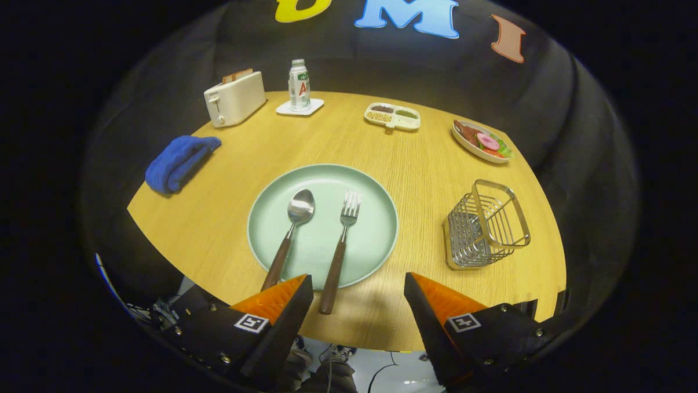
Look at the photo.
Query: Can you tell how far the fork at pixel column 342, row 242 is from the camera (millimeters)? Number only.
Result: 231
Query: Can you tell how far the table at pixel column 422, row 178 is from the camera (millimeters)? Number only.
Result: 333
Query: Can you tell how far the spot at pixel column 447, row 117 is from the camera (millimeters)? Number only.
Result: 561
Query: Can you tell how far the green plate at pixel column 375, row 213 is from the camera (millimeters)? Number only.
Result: 271
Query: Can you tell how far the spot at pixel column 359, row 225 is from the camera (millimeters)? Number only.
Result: 260
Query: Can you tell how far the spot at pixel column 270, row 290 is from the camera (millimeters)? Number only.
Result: 109
